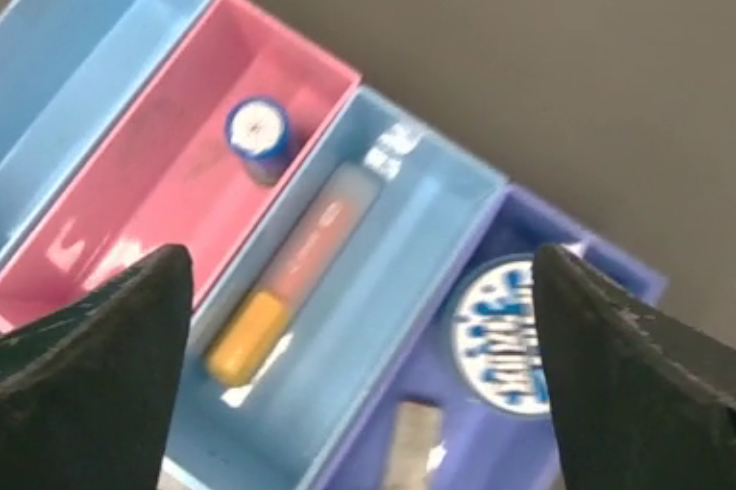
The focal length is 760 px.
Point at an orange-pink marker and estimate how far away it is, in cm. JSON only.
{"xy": [289, 279], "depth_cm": 36.3}
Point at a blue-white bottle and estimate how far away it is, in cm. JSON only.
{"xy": [256, 129], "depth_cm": 32.1}
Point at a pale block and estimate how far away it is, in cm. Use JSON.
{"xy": [408, 462], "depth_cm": 34.5}
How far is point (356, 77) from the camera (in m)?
0.32
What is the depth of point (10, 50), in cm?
34.6
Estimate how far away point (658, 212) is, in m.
0.38
